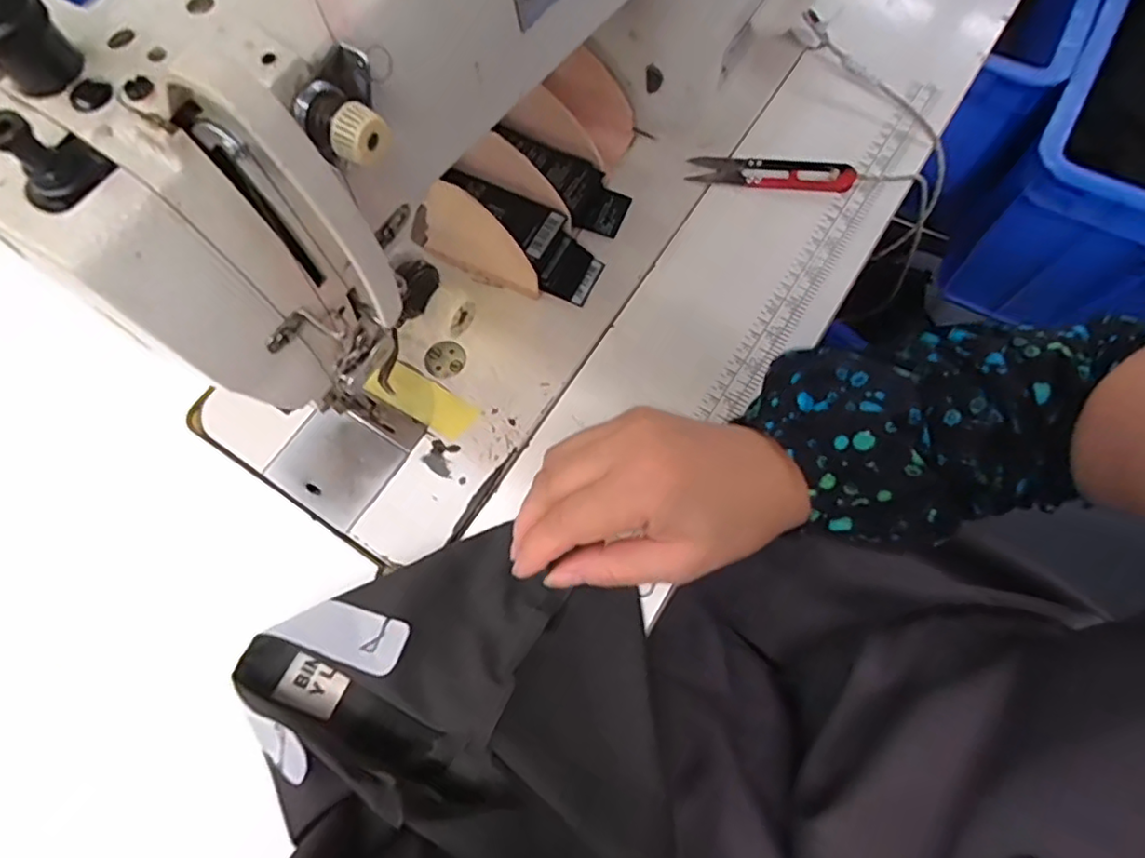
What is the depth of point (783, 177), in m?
0.415
